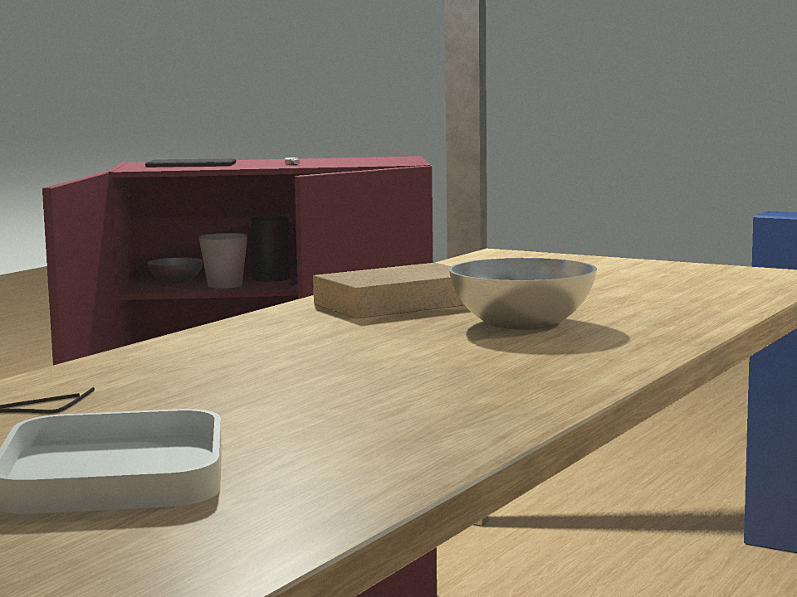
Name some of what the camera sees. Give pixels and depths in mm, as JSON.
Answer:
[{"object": "box", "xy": [386, 290], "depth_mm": 1473}]

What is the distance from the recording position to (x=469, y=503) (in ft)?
2.957

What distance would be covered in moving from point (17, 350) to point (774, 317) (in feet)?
13.168

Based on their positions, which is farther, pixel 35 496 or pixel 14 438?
pixel 14 438

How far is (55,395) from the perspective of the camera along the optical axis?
1.154 m

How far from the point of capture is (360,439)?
1.007 m

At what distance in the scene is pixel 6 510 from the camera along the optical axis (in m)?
0.859

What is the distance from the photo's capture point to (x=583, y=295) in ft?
4.523

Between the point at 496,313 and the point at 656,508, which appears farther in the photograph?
the point at 656,508

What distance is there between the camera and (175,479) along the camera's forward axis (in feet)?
2.832

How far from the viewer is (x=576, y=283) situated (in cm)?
135.9

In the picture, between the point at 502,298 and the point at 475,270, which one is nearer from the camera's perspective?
the point at 502,298

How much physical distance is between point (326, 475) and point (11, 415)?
30.6 centimetres

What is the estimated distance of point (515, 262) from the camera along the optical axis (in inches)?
58.39

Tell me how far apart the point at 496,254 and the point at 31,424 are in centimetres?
100.3

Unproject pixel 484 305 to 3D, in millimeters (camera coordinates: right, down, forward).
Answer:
(85, 7, 1369)

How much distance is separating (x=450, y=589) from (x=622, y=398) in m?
1.707

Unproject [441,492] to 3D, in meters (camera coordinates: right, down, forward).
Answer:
(0.027, 0.123, 0.885)
